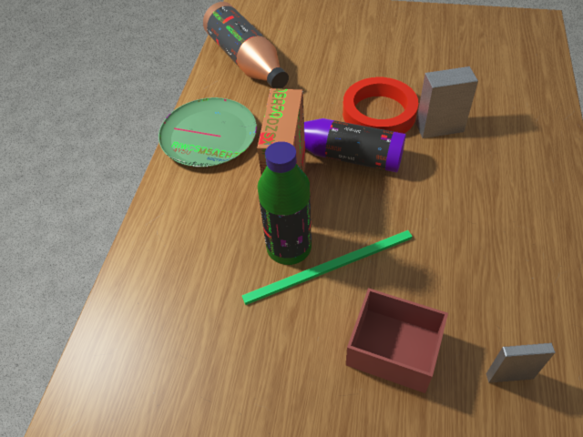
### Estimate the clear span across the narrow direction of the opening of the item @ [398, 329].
6.5 centimetres

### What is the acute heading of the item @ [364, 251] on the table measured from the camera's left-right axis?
23°

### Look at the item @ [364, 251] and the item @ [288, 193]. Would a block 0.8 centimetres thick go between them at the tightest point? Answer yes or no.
yes

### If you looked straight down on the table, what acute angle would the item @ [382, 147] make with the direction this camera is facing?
68°

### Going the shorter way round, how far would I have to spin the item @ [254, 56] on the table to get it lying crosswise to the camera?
58°

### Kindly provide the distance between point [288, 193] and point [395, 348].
19.7 centimetres

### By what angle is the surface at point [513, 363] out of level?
90°

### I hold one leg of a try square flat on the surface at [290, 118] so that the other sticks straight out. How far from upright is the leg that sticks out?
0°

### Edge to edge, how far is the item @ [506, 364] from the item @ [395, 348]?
5.2 centimetres

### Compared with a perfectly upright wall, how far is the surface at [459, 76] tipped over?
90°

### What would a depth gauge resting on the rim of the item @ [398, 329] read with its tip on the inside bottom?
4.2 centimetres

